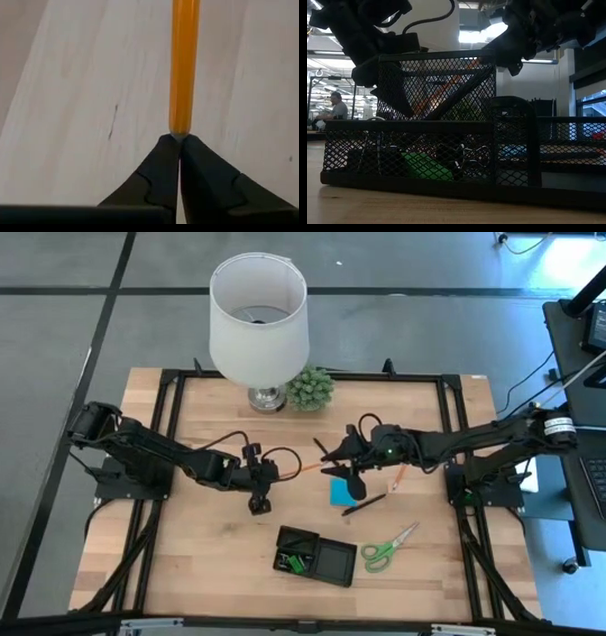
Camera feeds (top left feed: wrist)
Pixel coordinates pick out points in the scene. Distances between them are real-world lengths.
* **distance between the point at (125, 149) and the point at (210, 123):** 5.2cm
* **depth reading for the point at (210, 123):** 16.9cm
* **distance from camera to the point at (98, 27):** 19.9cm
